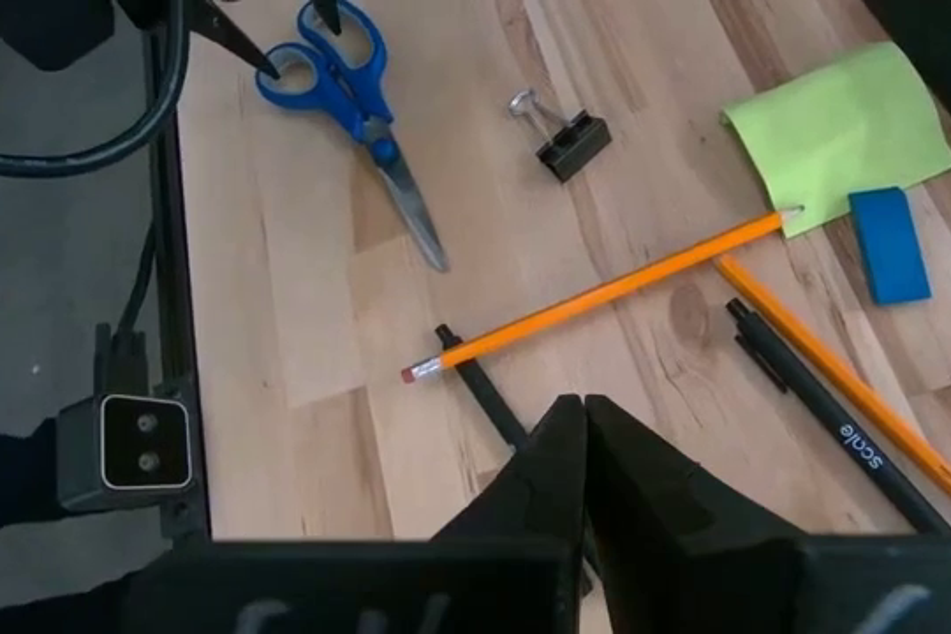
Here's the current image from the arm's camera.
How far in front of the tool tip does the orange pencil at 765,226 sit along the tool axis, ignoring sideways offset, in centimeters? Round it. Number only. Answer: 14
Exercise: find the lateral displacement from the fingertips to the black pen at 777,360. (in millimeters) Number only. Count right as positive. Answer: 86
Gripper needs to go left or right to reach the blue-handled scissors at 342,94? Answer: left
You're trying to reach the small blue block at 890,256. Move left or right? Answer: right
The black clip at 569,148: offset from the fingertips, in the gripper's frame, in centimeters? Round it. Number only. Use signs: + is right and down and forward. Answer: 1, -4, 19
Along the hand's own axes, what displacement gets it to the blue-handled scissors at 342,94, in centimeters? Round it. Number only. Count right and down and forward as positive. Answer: -12, -6, 25
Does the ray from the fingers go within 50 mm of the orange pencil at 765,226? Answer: No
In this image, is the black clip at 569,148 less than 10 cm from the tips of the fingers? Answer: No
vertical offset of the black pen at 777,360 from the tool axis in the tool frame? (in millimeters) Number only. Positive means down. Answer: 40
